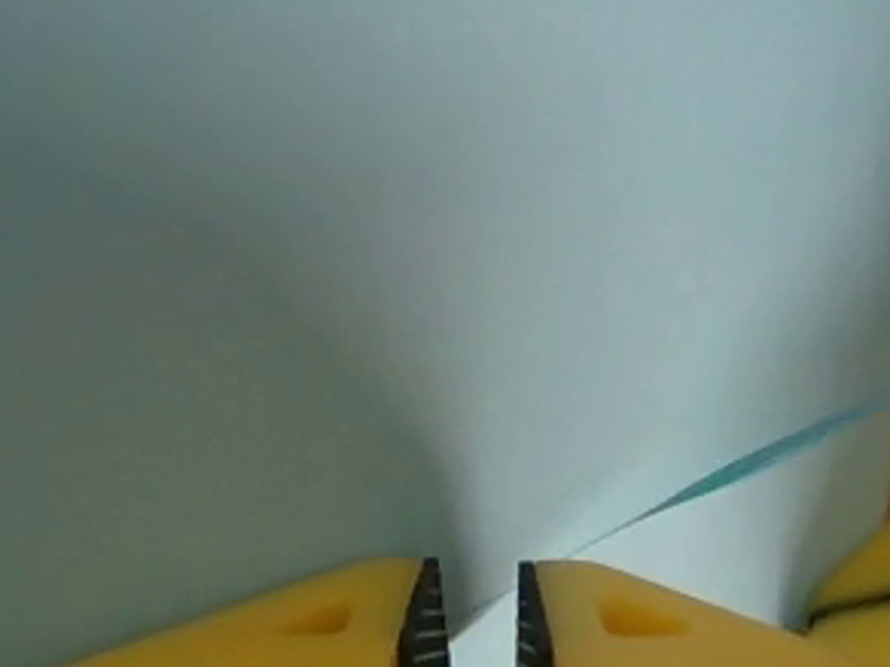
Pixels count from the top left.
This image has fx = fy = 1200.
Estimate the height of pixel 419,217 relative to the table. 0.000 metres
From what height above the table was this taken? 0.069 metres
